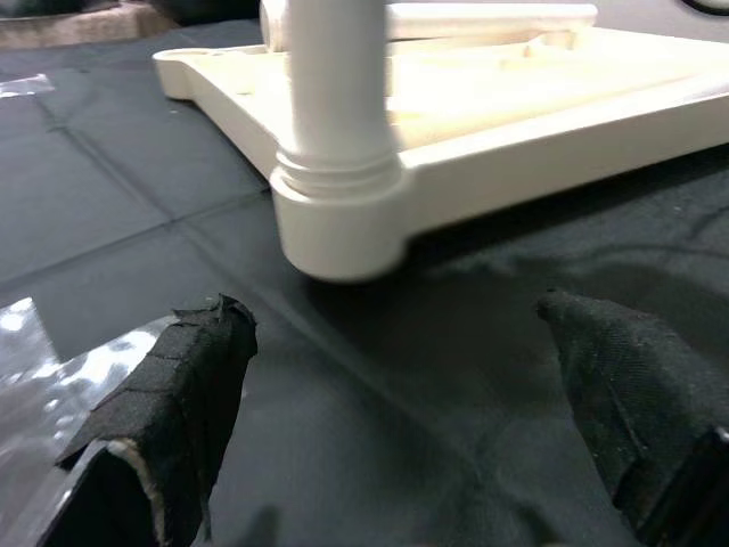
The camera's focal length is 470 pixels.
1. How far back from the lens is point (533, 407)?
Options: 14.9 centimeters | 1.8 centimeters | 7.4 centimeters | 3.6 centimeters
14.9 centimeters
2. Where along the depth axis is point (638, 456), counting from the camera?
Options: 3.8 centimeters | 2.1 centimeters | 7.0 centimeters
7.0 centimeters
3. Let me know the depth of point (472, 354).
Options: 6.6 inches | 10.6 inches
6.6 inches
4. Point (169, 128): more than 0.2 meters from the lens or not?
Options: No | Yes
Yes
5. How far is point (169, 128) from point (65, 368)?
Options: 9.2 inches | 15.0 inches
9.2 inches
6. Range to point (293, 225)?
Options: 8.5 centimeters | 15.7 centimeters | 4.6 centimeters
15.7 centimeters
